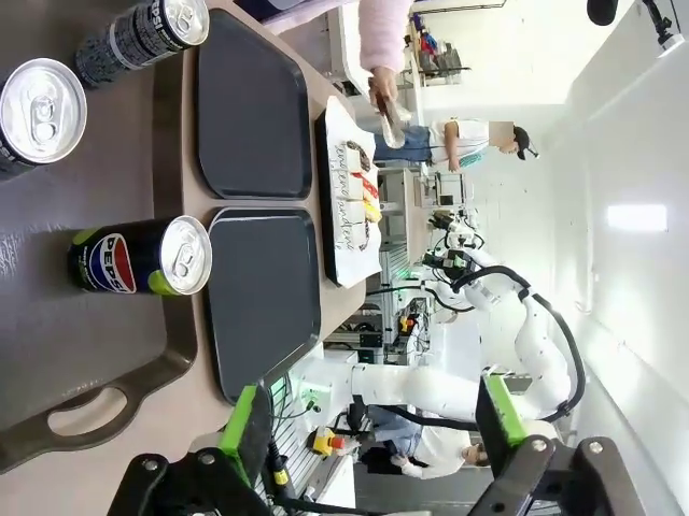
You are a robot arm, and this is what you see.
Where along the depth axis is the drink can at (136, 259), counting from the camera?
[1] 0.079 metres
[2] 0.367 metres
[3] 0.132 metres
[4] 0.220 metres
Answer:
[4] 0.220 metres
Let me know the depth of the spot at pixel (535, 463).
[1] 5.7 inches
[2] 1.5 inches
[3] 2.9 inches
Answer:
[3] 2.9 inches
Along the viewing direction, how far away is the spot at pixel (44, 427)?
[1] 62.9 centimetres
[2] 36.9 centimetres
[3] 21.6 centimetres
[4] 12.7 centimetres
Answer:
[3] 21.6 centimetres
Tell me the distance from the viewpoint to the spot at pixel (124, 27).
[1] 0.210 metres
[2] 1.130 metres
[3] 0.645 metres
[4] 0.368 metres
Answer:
[1] 0.210 metres
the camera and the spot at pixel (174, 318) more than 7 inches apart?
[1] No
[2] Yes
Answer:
[2] Yes
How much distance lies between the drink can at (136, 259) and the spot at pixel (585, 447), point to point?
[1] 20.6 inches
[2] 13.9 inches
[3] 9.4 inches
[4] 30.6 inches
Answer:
[3] 9.4 inches
